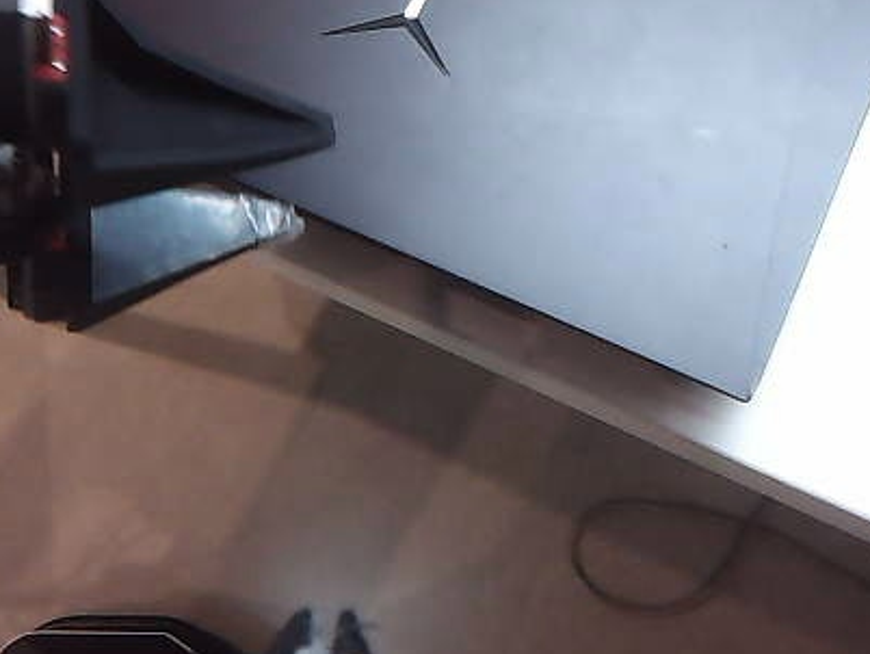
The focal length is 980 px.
Along the gripper's forward direction, how far do the fingertips have left to the Y-shaped emblem near (412, 20), in cm? Answer: 33.6 centimetres.
Is the pointing axis of your fingers within 2.4 centimetres of the Y-shaped emblem near (412, 20)? True or false? Answer: False.
